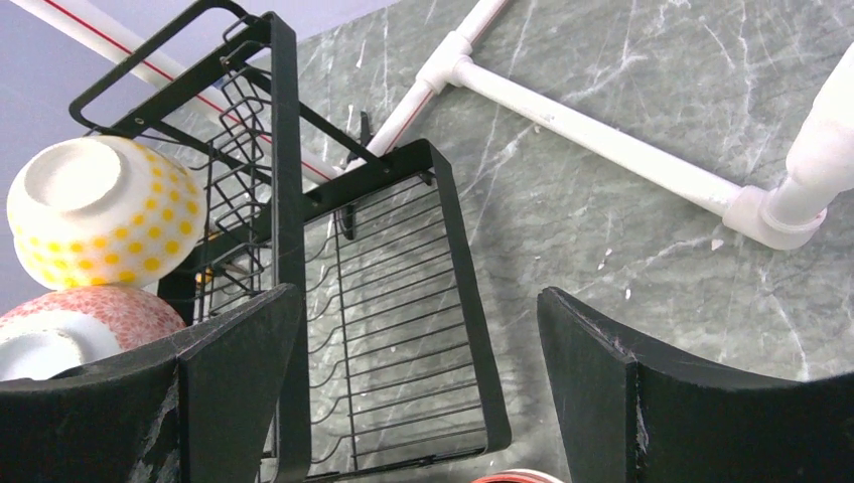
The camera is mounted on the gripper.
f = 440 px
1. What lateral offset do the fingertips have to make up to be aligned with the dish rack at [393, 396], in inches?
1.4 in left
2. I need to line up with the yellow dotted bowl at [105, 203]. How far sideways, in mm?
193 mm left
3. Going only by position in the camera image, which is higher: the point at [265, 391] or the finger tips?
the finger tips
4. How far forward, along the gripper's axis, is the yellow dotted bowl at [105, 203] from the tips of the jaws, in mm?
101 mm
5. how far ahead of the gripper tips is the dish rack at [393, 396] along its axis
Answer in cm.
7.4 cm
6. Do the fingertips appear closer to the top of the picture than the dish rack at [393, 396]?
yes
